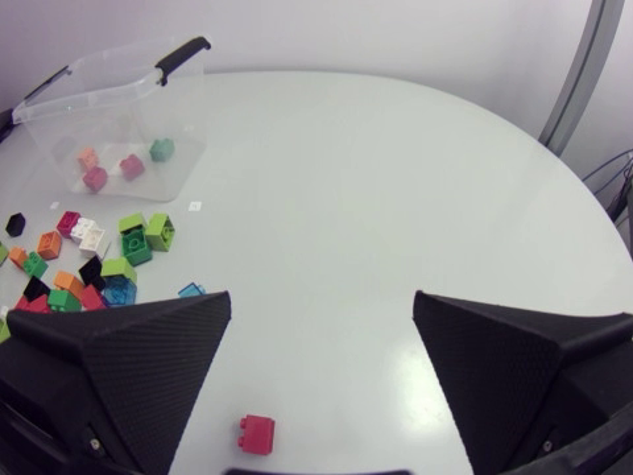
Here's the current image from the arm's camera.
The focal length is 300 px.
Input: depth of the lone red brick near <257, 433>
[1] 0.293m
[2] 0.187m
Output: [2] 0.187m
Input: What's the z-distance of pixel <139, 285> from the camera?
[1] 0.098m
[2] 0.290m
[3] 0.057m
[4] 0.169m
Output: [2] 0.290m
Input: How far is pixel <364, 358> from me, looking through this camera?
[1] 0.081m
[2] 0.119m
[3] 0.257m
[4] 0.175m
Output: [3] 0.257m
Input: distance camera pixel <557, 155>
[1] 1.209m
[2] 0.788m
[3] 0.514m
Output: [3] 0.514m
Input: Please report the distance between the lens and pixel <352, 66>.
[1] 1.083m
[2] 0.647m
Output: [2] 0.647m
